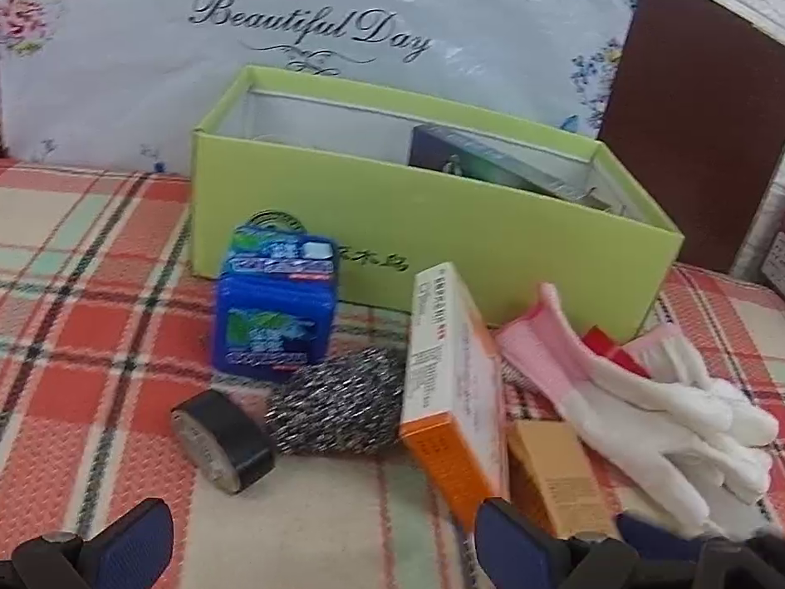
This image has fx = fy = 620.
- I'm wondering whether the blue tin is less wide than 12 cm. Return a boolean.
- True
- How far should the jaws open to grab the black tape roll?
- Just about 4.3 cm.
- The blue tin and the floral board: which of them is farther from the lens?
- The floral board, I'd say.
- Could you tell me how far apart the black tape roll seen at (228, 444) and the steel scourer seen at (337, 400) really are?
- Around 4.9 cm, point to point.
- Find the distance between the floral board seen at (316, 3) and the blue tin seen at (276, 301).
- It's about 25.5 cm.
